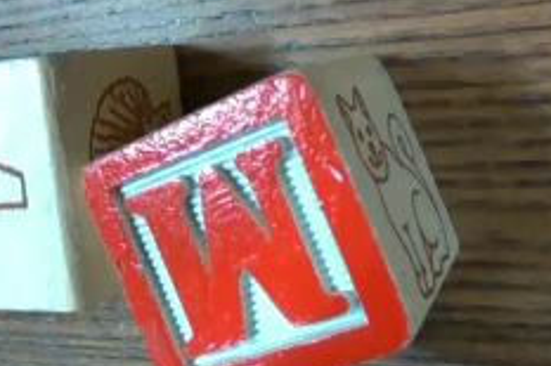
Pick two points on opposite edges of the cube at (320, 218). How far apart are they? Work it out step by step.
True size ≈ 3.9 cm
Edges: (127, 299), (429, 174)
Size in pixels = √((429 - 127)² + (299 - 174)²) = 327 px
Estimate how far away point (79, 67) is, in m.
0.090
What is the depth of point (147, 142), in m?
0.079
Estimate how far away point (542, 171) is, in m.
0.097
